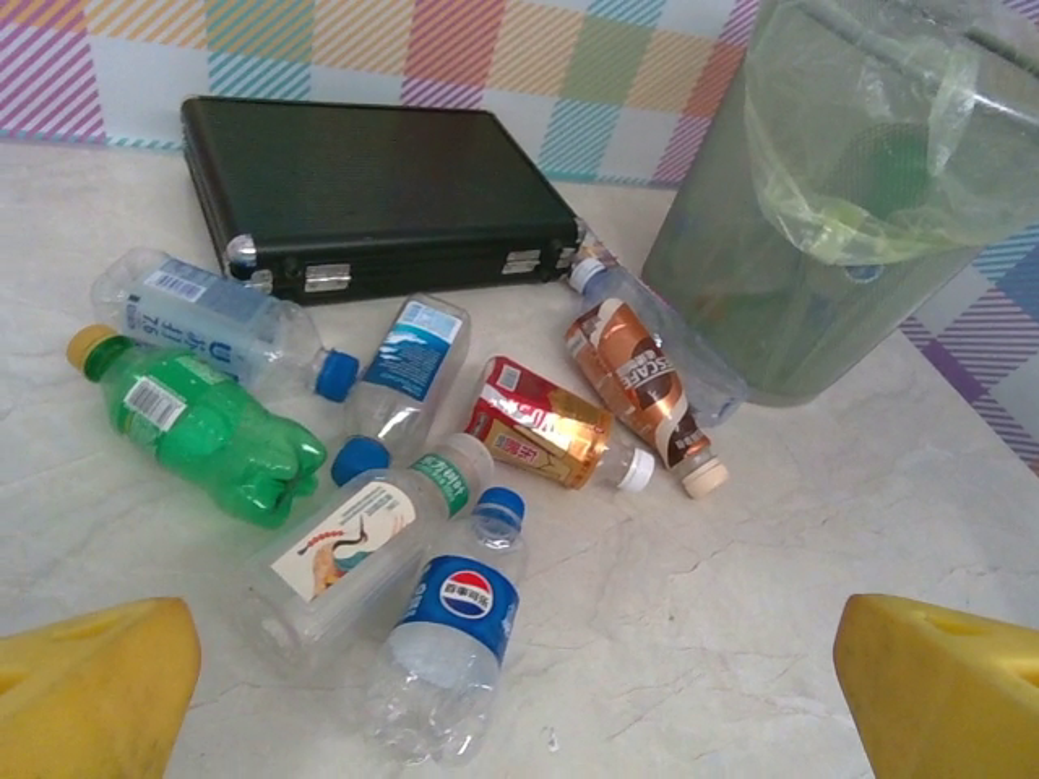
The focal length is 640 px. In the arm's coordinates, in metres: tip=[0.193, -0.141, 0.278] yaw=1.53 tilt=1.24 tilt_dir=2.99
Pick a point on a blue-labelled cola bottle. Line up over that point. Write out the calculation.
Blue-labelled cola bottle: pixel (452, 625)
Where the gripper would land: below the image
Offset right in the image ≈ 0.033 m
Offset up in the image ≈ 0.090 m
Image right, in the arm's axes = (cos(yaw), sin(yaw)) = (cos(1.53), sin(1.53)) = (0.041, 0.999)
Image up, in the arm's axes = (-sin(yaw), cos(yaw)) = (-0.999, 0.041)
Move = offset right * image right + offset up * image up = 0.033 * (0.041, 0.999) + 0.090 * (-0.999, 0.041) = (-0.089, 0.037) m
Target = tip + move = (0.193, -0.141) + (-0.089, 0.037) = (0.104, -0.104) m
Length of the move = sqrt((-0.089)^2 + 0.037^2) = 0.096 m
Already lined up (within 0.02 m)? 0.096 >= 0.02, so no
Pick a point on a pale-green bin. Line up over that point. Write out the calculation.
Pale-green bin: pixel (844, 276)
Where the gripper would land: below the image
Offset right in the image ≈ 0.283 m
Offset up in the image ≈ 0.335 m
Image right, in the arm's axes = (cos(yaw), sin(yaw)) = (cos(1.53), sin(1.53)) = (0.041, 0.999)
Image up, in the arm's axes = (-sin(yaw), cos(yaw)) = (-0.999, 0.041)
Move = offset right * image right + offset up * image up = 0.283 * (0.041, 0.999) + 0.335 * (-0.999, 0.041) = (-0.323, 0.296) m
Target = tip + move = (0.193, -0.141) + (-0.323, 0.296) = (-0.130, 0.155) m
Length of the move = sqrt((-0.323)^2 + 0.296^2) = 0.438 m
Already lined up (within 0.02 m)? 0.438 >= 0.02, so no
